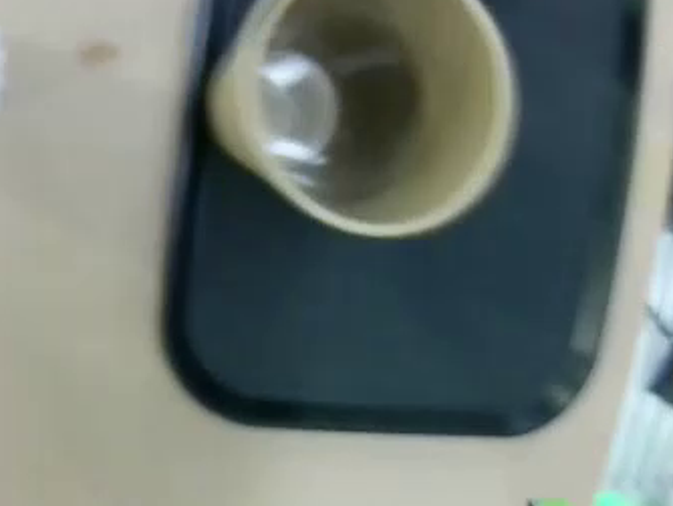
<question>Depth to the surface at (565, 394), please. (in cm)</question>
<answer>43.3 centimeters</answer>
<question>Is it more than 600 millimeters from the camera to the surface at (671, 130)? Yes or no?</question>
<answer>no</answer>
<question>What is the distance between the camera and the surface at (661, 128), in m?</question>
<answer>0.438 meters</answer>
